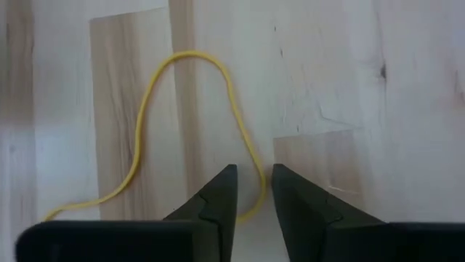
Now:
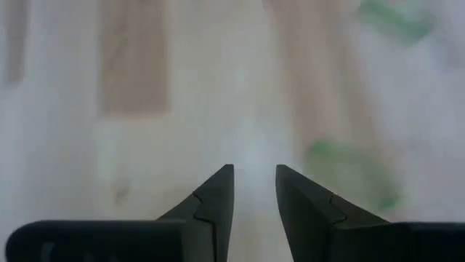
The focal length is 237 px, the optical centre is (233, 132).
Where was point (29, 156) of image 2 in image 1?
[264, 15]
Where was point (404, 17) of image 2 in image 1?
out of view
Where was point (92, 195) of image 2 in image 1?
[347, 64]
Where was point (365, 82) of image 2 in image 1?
out of view
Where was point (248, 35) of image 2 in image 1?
out of view
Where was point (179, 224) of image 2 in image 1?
on the gripper
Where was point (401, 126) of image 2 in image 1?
out of view
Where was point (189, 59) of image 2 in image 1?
out of view
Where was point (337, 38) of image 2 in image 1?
out of view
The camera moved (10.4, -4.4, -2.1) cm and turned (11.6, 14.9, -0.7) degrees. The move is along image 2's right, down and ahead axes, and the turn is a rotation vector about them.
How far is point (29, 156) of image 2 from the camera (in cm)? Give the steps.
Same point in image 1: (264, 15)
Lens distortion: small
Without the rotation = (264, 15) rotated by (-11.6, -14.9, 0.7) degrees = (203, 70)
Parallax in x = 203 − 29 = 174 px
Pixels from centre = 203 − 233 = -30 px
Depth = (focal length × move right − pixels from centre × move ahead) / parallax = (237 × 10.4 − (-30) × (-2.1)) / 174 = (2464.8 − 63) / 174 = 2401.8 / 174 = 13.8 cm
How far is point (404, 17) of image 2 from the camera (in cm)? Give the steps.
Same point in image 1: out of view, so can't triangulate
Depth ≈ 23.3 cm
